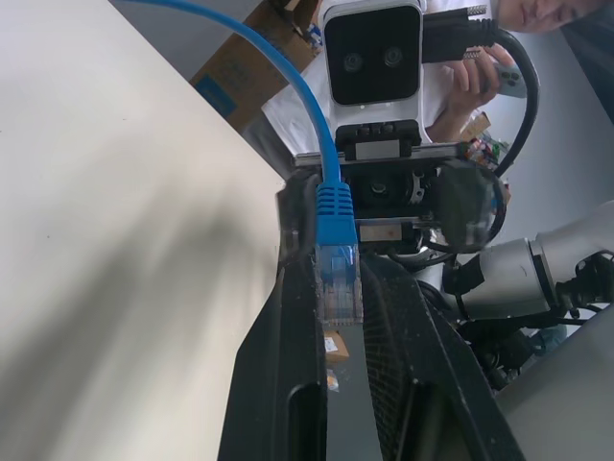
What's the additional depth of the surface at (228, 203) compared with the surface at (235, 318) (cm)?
11.3 centimetres
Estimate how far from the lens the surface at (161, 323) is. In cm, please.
23.0 centimetres
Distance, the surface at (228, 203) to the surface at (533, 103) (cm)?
29.1 centimetres
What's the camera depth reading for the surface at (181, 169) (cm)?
37.2 centimetres
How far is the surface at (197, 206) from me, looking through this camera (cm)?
34.9 centimetres
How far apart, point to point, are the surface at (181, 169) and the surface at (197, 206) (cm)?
4.9 centimetres
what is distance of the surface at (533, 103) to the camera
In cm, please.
19.5 centimetres
